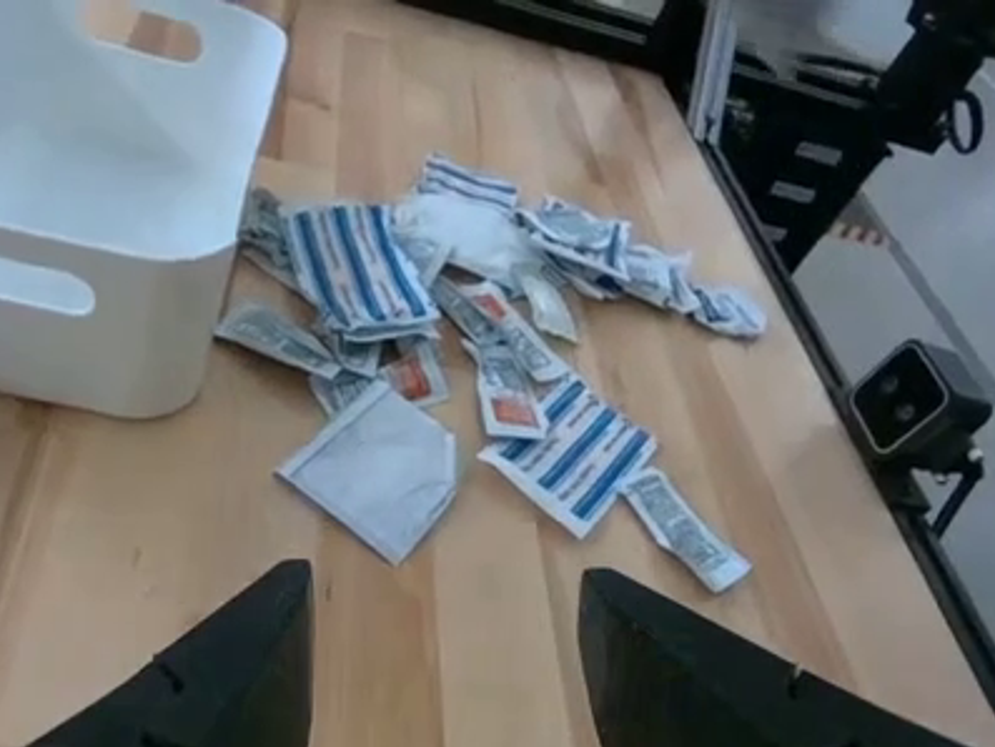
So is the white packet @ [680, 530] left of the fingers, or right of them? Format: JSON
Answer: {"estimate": "right"}
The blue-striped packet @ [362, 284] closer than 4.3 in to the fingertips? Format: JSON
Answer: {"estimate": false}
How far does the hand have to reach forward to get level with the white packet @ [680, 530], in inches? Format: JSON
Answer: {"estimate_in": 8.1}
